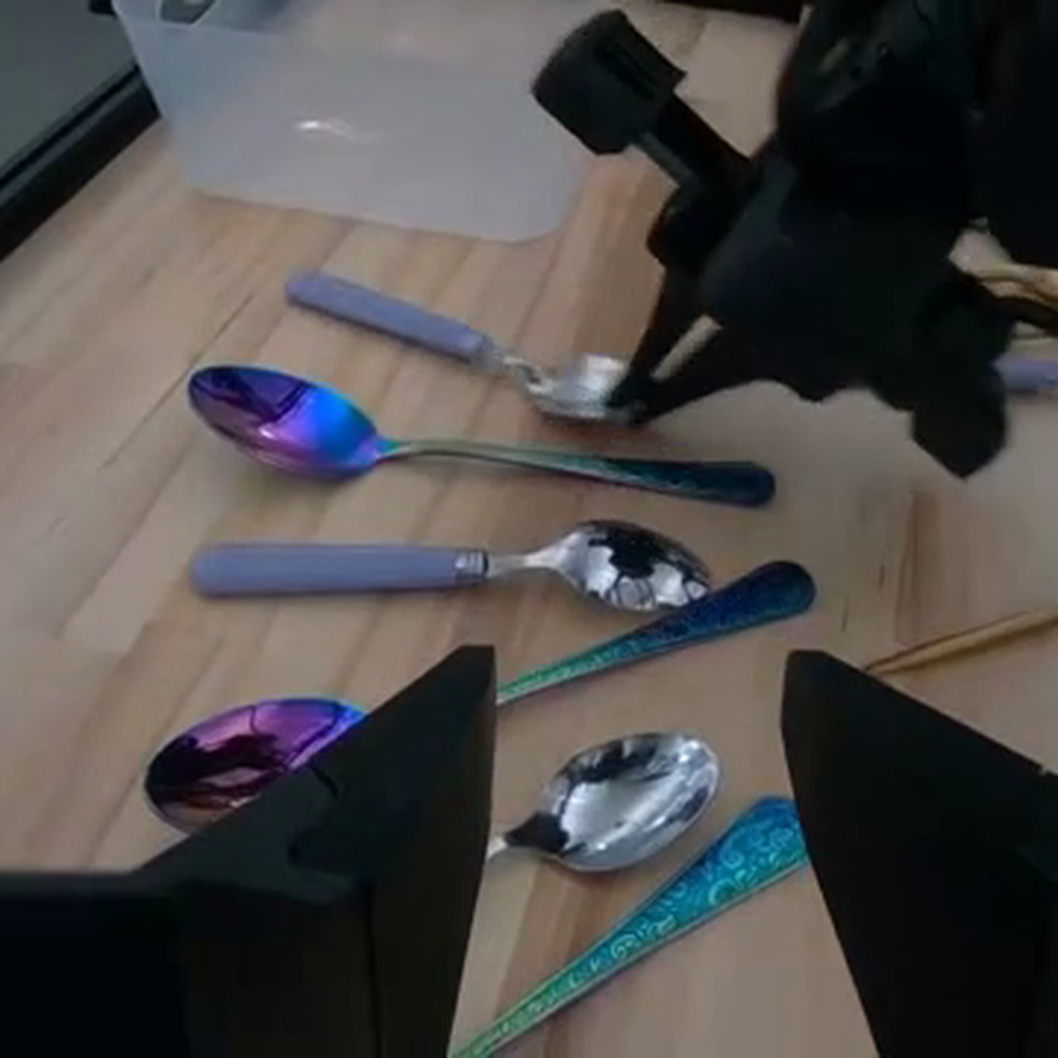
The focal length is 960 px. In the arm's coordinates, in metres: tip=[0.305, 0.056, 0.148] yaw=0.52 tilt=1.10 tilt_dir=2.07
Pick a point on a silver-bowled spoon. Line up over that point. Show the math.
Silver-bowled spoon: at (633, 571)
Going straight down, the gripper lands: below the picture
Error right in the picture ≈ 0.014 m
Error up in the picture ≈ 0.141 m
Picture right, in the arm's axes = (cos(yaw), sin(yaw)) = (cos(0.52), sin(0.52)) = (0.868, 0.497)
Picture up, in the arm's axes = (-sin(yaw), cos(yaw)) = (-0.497, 0.868)
Move = error right × picture right + error up × picture up = 0.014 × (0.868, 0.497) + 0.141 × (-0.497, 0.868) = (-0.058, 0.129) m
Target = tip + move = (0.305, 0.056) + (-0.058, 0.129) = (0.247, 0.185) m
Length of the move = √((-0.058)² + 0.129²) = 0.141 m
Lined up before moving (within 0.02 m)? 0.141 ≥ 0.02, so no
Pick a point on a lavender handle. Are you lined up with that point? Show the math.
Lavender handle: at (233, 568)
Going straight down, the gripper lands: below the picture
Error right in the picture ≈ -0.113 m
Error up in the picture ≈ 0.137 m
Picture right, in the arm's axes = (cos(yaw), sin(yaw)) = (cos(0.52), sin(0.52)) = (0.868, 0.497)
Picture up, in the arm's axes = (-sin(yaw), cos(yaw)) = (-0.497, 0.868)
Move = error right × picture right + error up × picture up = -0.113 × (0.868, 0.497) + 0.137 × (-0.497, 0.868) = (-0.166, 0.063) m
Target = tip + move = (0.305, 0.056) + (-0.166, 0.063) = (0.139, 0.119) m
Length of the move = √((-0.166)² + 0.063²) = 0.178 m
Lined up (within 0.02 m)? 0.178 ≥ 0.02, so no
